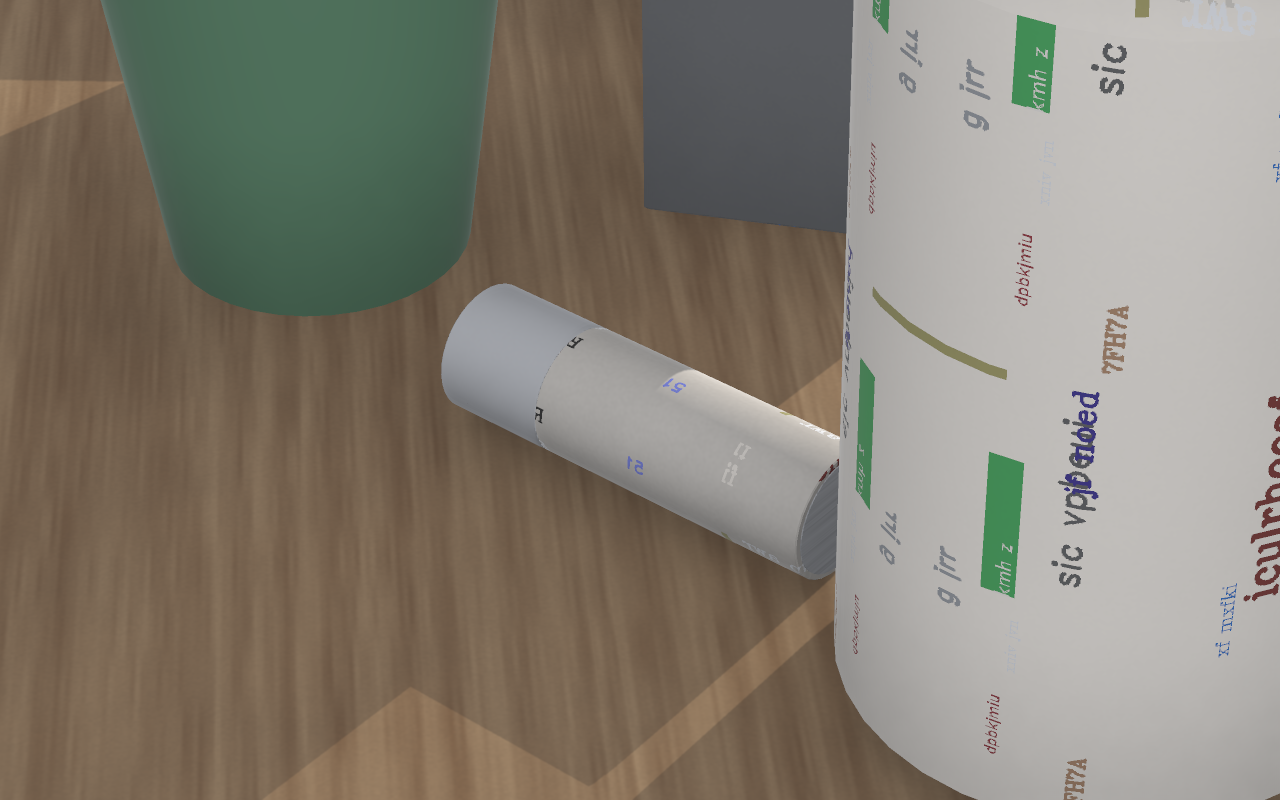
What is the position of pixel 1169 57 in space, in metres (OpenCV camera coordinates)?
(0.059, -0.038, 0.373)

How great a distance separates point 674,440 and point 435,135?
75mm

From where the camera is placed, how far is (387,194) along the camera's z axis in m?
0.538

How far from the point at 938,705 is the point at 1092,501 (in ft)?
0.148

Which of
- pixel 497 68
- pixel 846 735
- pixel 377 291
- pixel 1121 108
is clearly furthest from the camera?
pixel 497 68

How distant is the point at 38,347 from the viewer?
21.46 inches

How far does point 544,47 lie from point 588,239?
6.6 cm

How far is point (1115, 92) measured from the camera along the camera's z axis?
377 mm

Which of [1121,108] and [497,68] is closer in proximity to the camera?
[1121,108]

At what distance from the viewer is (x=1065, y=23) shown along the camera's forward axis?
1.229 ft

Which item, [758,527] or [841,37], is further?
[841,37]

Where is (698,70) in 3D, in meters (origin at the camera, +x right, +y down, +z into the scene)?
(0.010, -0.055, 0.557)

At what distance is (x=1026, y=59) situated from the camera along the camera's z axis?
0.379 metres

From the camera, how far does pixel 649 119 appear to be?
1.854ft

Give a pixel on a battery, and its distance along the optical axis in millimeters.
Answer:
(649, 425), 496 millimeters

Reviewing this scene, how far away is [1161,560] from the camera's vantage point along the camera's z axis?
0.415 metres

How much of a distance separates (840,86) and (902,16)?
6.31 inches

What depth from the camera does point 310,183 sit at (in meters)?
0.532
